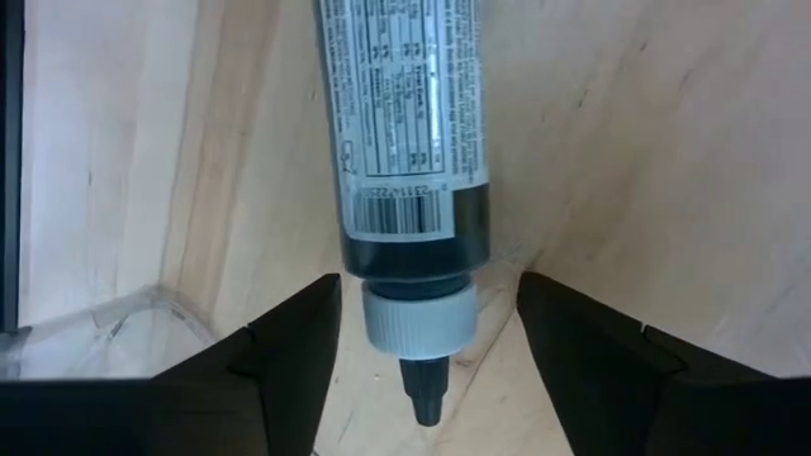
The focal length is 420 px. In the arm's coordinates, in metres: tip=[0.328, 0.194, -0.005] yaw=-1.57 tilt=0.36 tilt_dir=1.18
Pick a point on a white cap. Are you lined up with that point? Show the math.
White cap: at (418, 318)
Going straight down, the gripper lands at: (445, 299)
Error right in the picture ≈ -0.001 m
Error up in the picture ≈ 0.003 m
Picture right, in the arm's axes = (cos(yaw), sin(yaw)) = (cos(-1.57), sin(-1.57)) = (0.001, -1.000)
Picture up, in the arm's axes = (-sin(yaw), cos(yaw)) = (1.000, 0.001)
Move = error right * picture right + error up * picture up = -0.001 * (0.001, -1.000) + 0.003 * (1.000, 0.001) = (0.003, 0.001) m
Goal = tip + move = (0.328, 0.194) + (0.003, 0.001) = (0.331, 0.195) m
Distance to move = sqrt(0.003^2 + 0.001^2) = 0.003 m
Lined up (within 0.02 m)? 0.003 < 0.02, so yes
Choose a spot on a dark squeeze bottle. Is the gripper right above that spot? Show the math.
Dark squeeze bottle: at (399, 127)
Going straight down, the gripper lands at: (445, 299)
Error right in the picture ≈ -0.003 m
Error up in the picture ≈ 0.044 m
Picture right, in the arm's axes = (cos(yaw), sin(yaw)) = (cos(-1.57), sin(-1.57)) = (0.001, -1.000)
Picture up, in the arm's axes = (-sin(yaw), cos(yaw)) = (1.000, 0.001)
Move = error right * picture right + error up * picture up = -0.003 * (0.001, -1.000) + 0.044 * (1.000, 0.001) = (0.044, 0.003) m
Goal = tip + move = (0.328, 0.194) + (0.044, 0.003) = (0.372, 0.197) m
Distance to move = sqrt(0.044^2 + 0.003^2) = 0.044 m
Lined up (within 0.02 m)? 0.044 >= 0.02, so no
